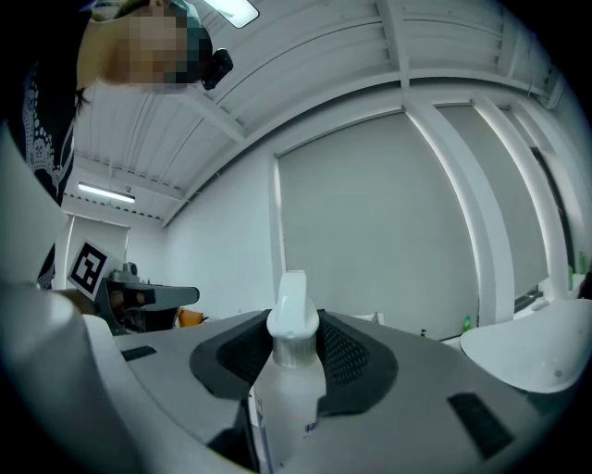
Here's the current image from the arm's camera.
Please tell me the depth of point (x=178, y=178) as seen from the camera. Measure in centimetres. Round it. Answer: It's roughly 196cm from the lens.
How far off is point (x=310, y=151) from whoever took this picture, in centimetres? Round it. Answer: Roughly 141cm from the viewpoint.
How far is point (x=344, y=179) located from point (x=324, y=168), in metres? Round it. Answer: Somewhere around 0.25m.
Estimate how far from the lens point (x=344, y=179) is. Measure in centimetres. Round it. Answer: About 117cm.
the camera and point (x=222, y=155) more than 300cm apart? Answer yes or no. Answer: No.
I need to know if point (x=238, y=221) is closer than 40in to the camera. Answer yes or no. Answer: No.
